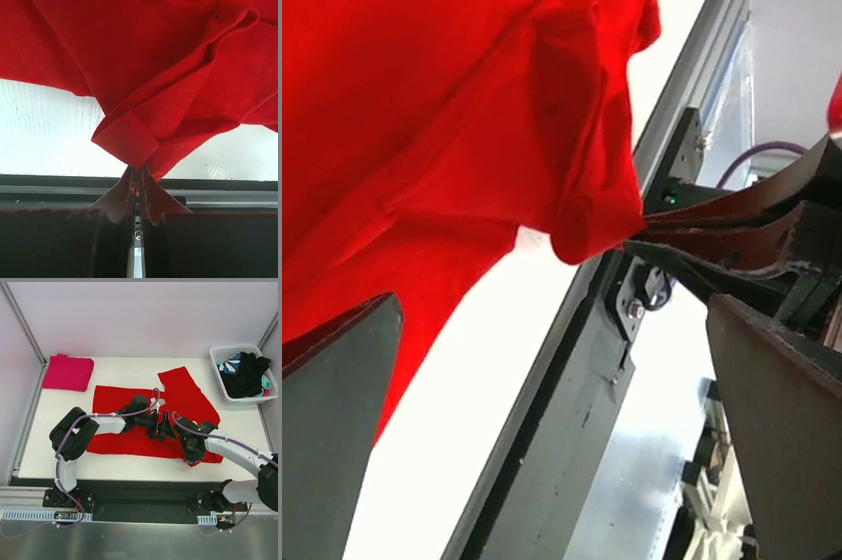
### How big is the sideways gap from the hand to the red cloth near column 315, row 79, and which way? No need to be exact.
7 centimetres to the left

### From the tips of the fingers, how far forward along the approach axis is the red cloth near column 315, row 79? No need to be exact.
roughly 5 centimetres

